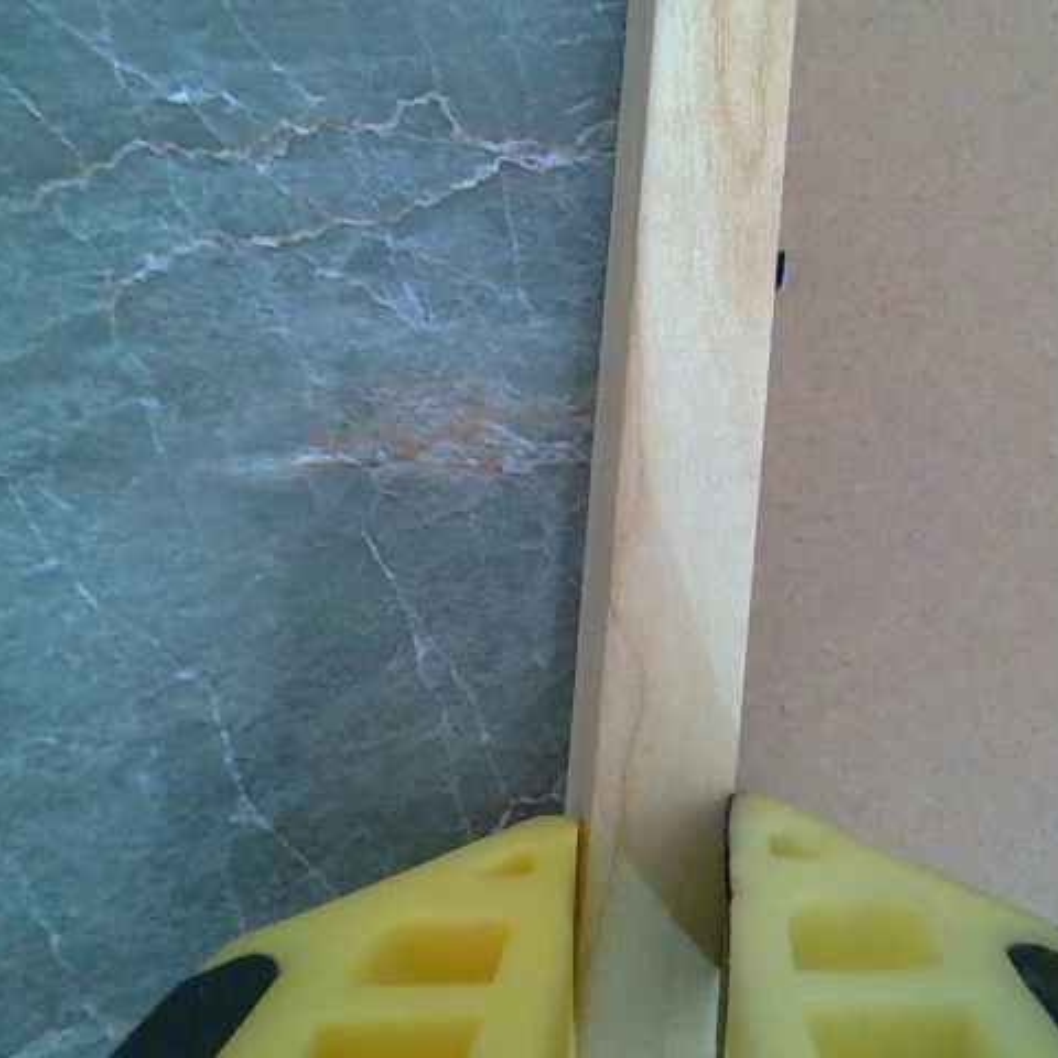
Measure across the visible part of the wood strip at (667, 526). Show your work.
Actual size ≈ 1.9 cm
Endpoints: (590, 521), (752, 533)
Apparent size = √((752 − 590)² + (533 − 521)²) = 162 px
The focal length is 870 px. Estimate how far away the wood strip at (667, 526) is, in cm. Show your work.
Depth = focal length × actual size / apparent size = 870 × 1.9 / 162 = 10.2 cm
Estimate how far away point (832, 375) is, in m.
0.108
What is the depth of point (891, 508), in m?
0.111
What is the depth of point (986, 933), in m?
0.064
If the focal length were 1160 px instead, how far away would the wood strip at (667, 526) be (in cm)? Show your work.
Depth = focal length × actual size / apparent size = 1160 × 1.9 / 162 = 13.6 cm
